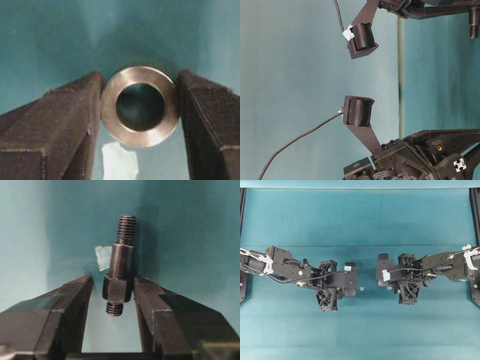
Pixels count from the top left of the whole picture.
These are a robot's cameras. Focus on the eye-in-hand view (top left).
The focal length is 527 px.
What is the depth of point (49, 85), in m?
0.151
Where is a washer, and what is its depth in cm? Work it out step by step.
Position in the image: (140, 106)
Endpoints: (140, 66), (140, 147)
Size in pixels = 147 - 66 = 81 px
Actual size ≈ 2.3 cm
Distance = focal length · actual size / size in pixels = 527 · 2.3 / 81 = 15.0 cm
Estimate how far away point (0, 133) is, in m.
0.086
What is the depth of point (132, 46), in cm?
15.0
